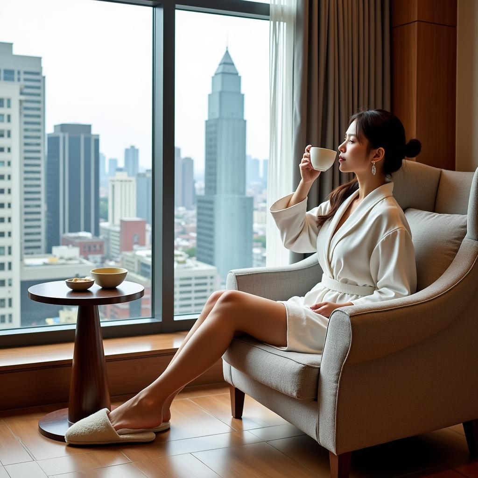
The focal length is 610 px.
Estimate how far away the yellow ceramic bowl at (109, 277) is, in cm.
261.9
